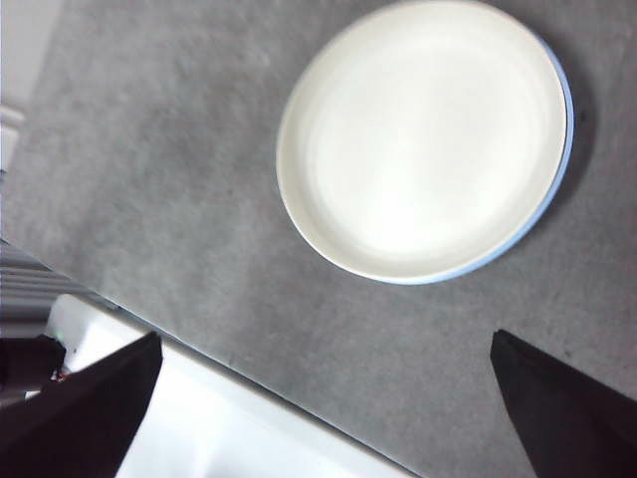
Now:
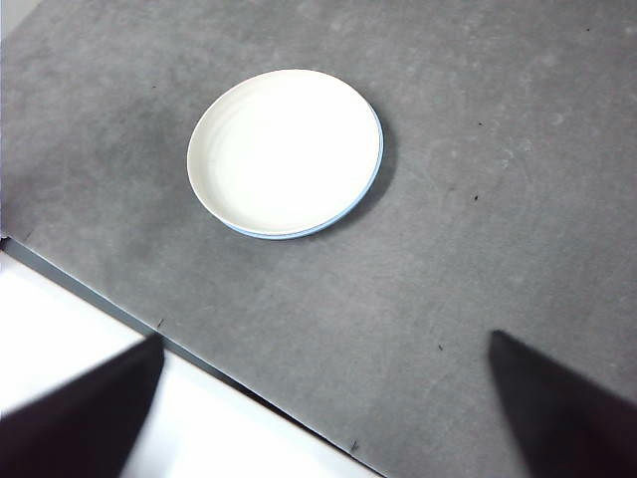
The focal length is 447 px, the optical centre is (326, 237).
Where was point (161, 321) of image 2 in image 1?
[231, 357]
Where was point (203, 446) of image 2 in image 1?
out of view
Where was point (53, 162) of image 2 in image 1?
[102, 202]
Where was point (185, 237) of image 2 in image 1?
[233, 256]
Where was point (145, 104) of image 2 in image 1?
[162, 111]
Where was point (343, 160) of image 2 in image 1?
[381, 116]
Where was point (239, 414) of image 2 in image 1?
[330, 459]
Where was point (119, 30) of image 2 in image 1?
[122, 34]
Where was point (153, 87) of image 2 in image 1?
[165, 88]
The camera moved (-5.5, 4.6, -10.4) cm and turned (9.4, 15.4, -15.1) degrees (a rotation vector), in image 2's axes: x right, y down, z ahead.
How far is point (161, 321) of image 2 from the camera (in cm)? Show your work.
Same point in image 1: (231, 357)
Lens distortion: small
Corrected for the turn = (231, 357) rotated by (-9.4, -15.4, 15.1) degrees = (40, 406)
Parallax in x = 40 - 161 = -121 px
Pixels from centre = 40 - 326 = -286 px
Depth = (focal length * move right - pixels from centre * move ahead) / parallax = (447 * (-5.5) - (-286) * (-10.4)) / (-121) = (-2458.5 - 2974.4) / (-121) = -5432.9 / (-121) = 44.9 cm
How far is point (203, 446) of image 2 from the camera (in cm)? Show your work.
Same point in image 1: out of view, so can't triangulate
Depth ≈ 38.5 cm
